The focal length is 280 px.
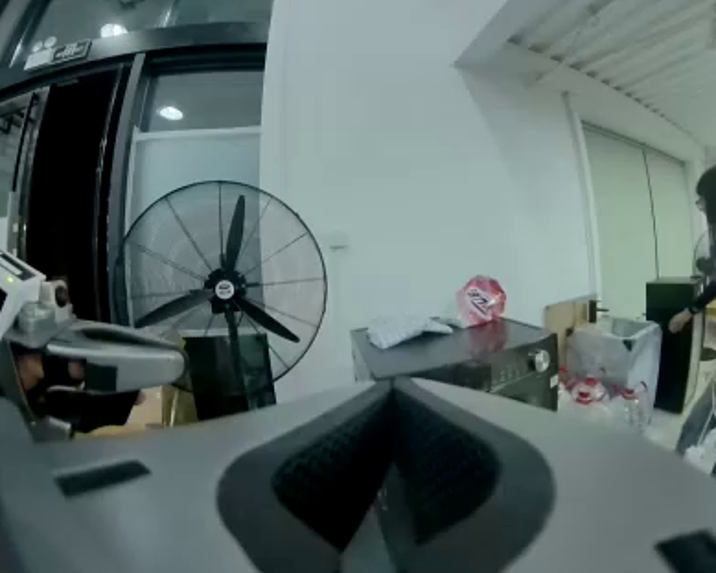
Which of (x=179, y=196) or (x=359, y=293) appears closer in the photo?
(x=179, y=196)

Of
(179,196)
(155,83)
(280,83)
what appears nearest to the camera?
(179,196)

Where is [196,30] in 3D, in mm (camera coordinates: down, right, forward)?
(-1684, -1181, 1302)

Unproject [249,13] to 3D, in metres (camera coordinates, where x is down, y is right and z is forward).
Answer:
(-2.006, -0.898, 1.458)

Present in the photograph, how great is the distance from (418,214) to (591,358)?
1.535 m

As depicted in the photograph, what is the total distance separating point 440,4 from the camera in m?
1.355

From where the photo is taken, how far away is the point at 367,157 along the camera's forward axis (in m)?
1.376

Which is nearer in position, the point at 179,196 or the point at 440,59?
the point at 179,196

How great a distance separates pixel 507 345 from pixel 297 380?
1.033 m

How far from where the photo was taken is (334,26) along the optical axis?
4.108 ft

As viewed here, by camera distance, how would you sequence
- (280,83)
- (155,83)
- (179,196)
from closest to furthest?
(179,196) → (280,83) → (155,83)

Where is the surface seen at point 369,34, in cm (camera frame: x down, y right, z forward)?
(-154.2, 3.2, 129.6)

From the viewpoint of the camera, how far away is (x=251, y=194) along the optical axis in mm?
1003

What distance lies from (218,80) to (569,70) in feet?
9.283

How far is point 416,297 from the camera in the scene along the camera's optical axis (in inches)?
58.94

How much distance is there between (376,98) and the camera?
4.431ft

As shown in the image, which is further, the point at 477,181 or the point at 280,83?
the point at 477,181

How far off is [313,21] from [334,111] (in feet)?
2.178

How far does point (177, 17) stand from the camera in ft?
4.526

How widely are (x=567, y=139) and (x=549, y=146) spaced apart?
28.7cm

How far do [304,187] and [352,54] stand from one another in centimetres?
88.3

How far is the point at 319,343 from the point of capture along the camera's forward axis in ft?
4.643

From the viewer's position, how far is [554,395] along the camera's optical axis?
77.5 centimetres
